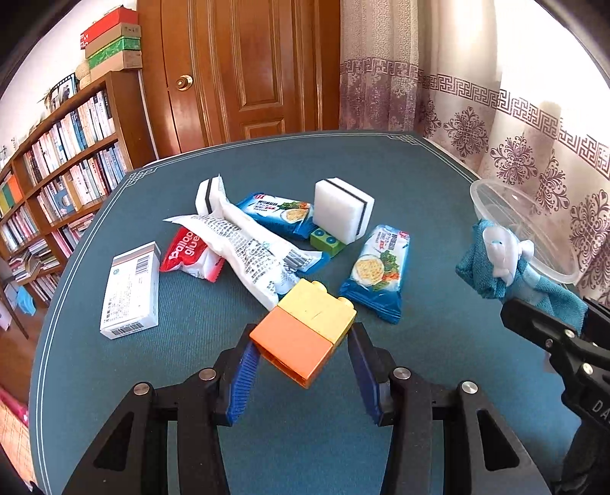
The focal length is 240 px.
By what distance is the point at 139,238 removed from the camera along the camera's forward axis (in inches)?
10.28

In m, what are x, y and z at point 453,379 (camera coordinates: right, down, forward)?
(0.114, 0.087, 0.141)

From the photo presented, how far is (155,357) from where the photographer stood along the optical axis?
0.158 metres

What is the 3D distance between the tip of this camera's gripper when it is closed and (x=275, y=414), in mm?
68

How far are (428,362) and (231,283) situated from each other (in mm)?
183

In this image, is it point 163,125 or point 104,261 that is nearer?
point 104,261

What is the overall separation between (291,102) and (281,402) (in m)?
1.042

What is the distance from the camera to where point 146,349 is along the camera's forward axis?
16.2 cm

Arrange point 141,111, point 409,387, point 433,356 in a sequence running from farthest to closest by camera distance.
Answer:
point 141,111 → point 433,356 → point 409,387

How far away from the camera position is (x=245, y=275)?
16.9cm

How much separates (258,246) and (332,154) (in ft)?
1.010

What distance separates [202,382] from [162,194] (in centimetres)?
37.8

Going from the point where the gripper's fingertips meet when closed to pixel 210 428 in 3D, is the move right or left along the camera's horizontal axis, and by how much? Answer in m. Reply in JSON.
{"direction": "left", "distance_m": 0.028}

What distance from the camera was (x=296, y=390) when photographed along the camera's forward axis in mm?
147

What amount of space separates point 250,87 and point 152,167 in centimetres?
60.1

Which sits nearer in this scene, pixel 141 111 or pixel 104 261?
pixel 104 261

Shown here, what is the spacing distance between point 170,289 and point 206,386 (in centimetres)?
17.1

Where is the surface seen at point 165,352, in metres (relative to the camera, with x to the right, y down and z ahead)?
(-0.119, 0.071, 0.162)

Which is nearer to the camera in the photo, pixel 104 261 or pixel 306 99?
pixel 104 261

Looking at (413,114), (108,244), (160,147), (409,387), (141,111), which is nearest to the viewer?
(409,387)

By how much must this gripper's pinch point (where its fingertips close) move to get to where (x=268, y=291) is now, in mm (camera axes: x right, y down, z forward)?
(-27, -18, 34)

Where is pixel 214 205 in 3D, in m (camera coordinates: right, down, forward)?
(-0.095, -0.064, 0.223)

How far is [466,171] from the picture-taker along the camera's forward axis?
0.381 m

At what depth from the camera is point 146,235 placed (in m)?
0.264

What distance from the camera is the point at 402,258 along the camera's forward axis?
19.5 cm

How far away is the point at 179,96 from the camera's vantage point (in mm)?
667

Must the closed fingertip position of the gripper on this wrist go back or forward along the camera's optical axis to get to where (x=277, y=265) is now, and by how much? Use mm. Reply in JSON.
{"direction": "forward", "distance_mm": 41}
